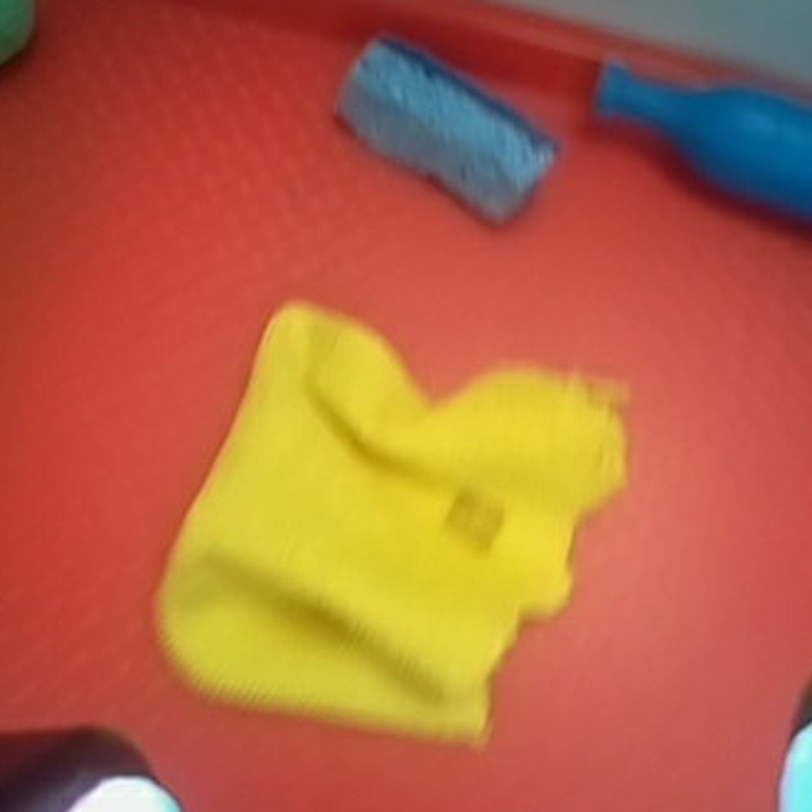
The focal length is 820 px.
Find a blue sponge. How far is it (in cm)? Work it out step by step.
Position in the image: (449, 126)
Edge pixels: (349, 69), (533, 188)
Span in the image = √((533 - 349)² + (188 - 69)²) = 219 px
Physical span ≈ 7.0 cm
Depth = focal length · physical span / span in the image = 820 · 7.0 / 219 = 26.2 cm
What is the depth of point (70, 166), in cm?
25.4
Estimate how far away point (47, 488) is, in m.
0.232
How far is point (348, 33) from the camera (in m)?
0.274
